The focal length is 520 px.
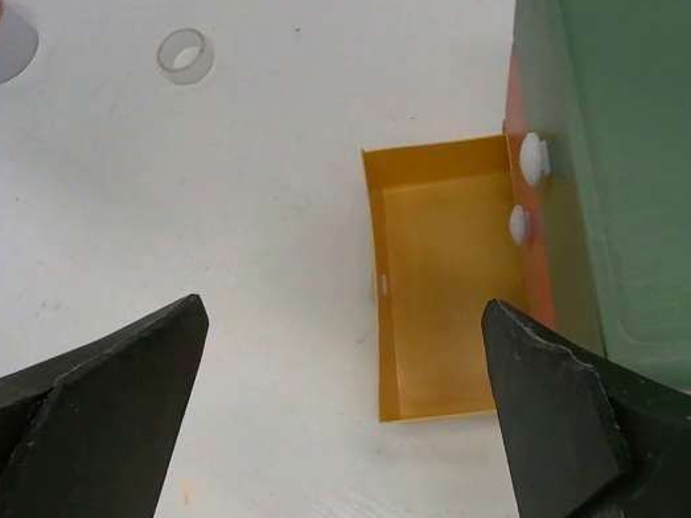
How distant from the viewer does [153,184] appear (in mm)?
470

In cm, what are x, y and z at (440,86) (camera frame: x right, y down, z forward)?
(8.2, -14.8, 43.8)

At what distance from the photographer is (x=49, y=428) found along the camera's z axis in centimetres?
7.9

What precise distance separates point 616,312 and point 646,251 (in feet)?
0.071

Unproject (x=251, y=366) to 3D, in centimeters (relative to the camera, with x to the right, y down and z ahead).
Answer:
(-7.1, 8.2, 39.7)

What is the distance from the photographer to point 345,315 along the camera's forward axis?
1.292 ft

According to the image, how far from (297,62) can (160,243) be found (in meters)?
0.206

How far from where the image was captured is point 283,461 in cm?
37.1

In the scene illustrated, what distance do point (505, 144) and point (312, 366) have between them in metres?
0.212

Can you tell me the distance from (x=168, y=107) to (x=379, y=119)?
0.206 m

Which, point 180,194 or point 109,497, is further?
point 180,194

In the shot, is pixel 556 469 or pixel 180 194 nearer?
pixel 556 469

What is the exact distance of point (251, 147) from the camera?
46.0cm

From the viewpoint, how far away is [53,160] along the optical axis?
0.504 meters

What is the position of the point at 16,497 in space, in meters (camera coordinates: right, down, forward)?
(-0.045, 0.033, 0.072)

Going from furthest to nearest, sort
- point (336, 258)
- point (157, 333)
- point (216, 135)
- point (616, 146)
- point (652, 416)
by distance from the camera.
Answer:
point (216, 135)
point (336, 258)
point (616, 146)
point (157, 333)
point (652, 416)

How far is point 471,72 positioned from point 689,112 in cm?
29.6

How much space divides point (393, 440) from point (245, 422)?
4.35 inches

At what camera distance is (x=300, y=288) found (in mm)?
409

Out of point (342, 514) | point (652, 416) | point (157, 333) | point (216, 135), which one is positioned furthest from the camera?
point (216, 135)

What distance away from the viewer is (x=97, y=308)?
44.2 cm

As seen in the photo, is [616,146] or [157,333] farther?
[616,146]

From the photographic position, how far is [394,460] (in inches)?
13.97
